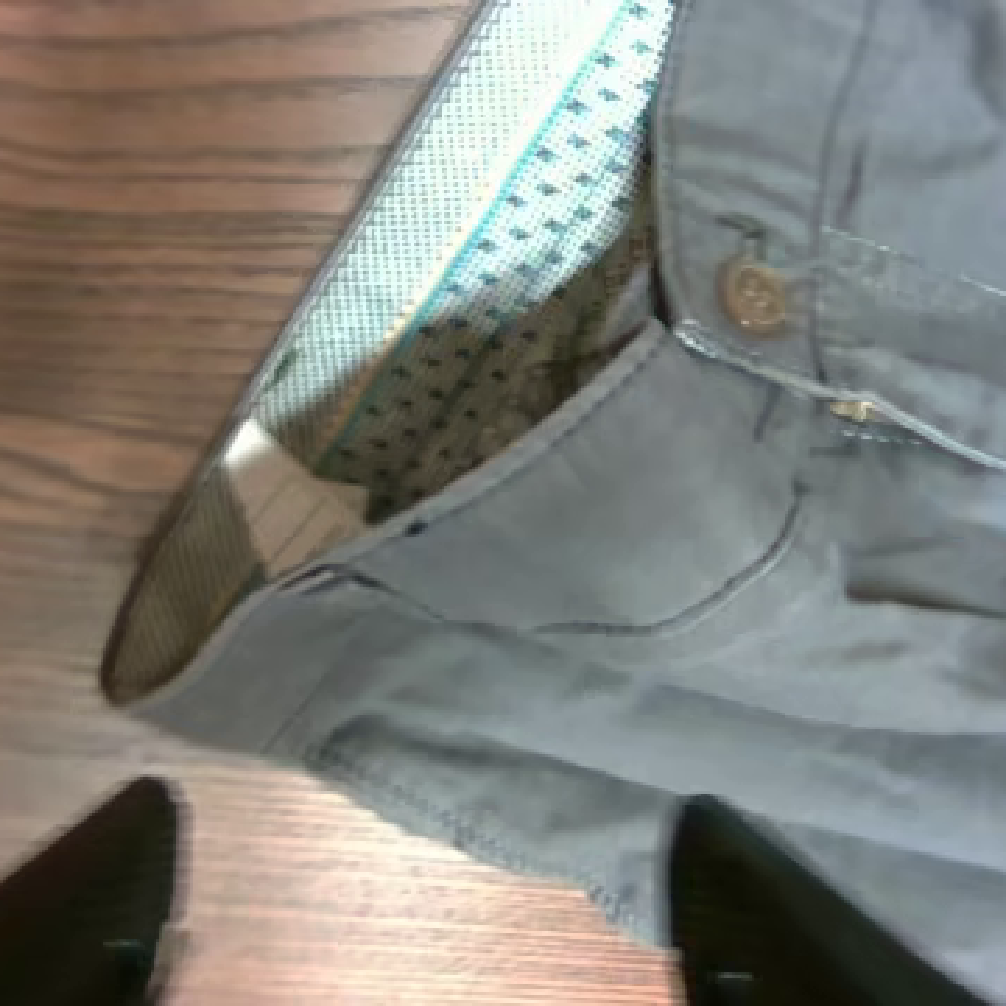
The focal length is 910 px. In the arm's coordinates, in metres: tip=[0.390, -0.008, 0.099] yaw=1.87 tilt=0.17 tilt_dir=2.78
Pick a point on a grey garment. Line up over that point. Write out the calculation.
Grey garment: at (934, 627)
Going straight down, the gripper lands at: (378, 517)
Error right in the image: about 0.113 m
Error up in the image: about -0.019 m
Image right, in the arm's axes = (cos(yaw), sin(yaw)) = (cos(1.87), sin(1.87)) = (-0.295, 0.956)
Image up, in the arm's axes = (-sin(yaw), cos(yaw)) = (-0.956, -0.295)
Move = error right * image right + error up * image up = 0.113 * (-0.295, 0.956) + (-0.019) * (-0.956, -0.295) = (-0.015, 0.114) m
Target = tip + move = (0.390, -0.008) + (-0.015, 0.114) = (0.375, 0.106) m
Length of the move = sqrt((-0.015)^2 + 0.114^2) = 0.115 m
Lined up already (within 0.02 m)? 0.115 >= 0.02, so no
